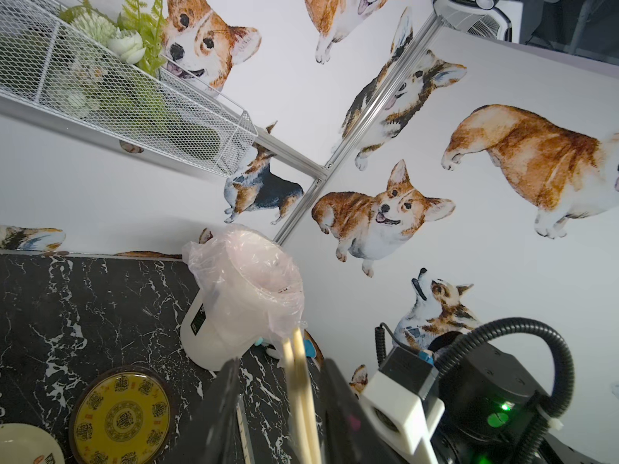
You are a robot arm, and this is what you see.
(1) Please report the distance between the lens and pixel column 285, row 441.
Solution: Around 54.5 cm
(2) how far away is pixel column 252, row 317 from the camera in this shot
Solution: Around 43.9 cm
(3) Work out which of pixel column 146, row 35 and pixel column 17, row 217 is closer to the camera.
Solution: Pixel column 146, row 35
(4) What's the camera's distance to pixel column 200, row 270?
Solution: Around 45.1 cm
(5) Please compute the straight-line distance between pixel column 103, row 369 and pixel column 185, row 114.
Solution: Around 42.8 cm
